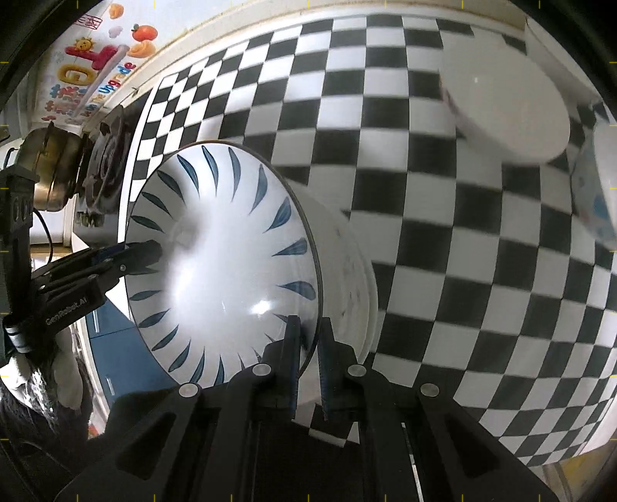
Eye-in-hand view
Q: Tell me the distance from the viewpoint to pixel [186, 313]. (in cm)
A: 16.1 cm
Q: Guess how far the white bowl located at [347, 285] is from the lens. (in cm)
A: 18.2 cm
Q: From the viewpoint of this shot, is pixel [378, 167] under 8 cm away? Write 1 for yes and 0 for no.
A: 0
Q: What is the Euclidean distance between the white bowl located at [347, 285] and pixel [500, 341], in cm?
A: 14.0 cm
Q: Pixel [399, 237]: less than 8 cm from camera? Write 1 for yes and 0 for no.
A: 0
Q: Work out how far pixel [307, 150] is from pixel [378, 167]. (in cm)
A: 6.3 cm
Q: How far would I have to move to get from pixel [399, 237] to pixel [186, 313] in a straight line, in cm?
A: 17.0 cm
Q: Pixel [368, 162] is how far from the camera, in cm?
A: 16.9 cm
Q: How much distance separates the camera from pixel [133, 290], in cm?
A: 15.6 cm
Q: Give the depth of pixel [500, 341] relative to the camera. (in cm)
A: 13.4 cm
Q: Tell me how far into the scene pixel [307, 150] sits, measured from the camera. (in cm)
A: 18.8 cm
